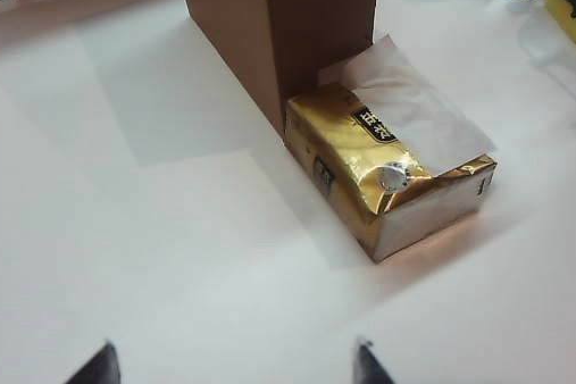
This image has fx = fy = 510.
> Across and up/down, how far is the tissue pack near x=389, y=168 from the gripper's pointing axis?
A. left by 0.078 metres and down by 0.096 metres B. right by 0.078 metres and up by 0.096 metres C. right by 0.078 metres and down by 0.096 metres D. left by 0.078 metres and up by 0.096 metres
C
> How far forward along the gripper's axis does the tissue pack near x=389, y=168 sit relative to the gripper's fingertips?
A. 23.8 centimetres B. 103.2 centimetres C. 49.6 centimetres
A
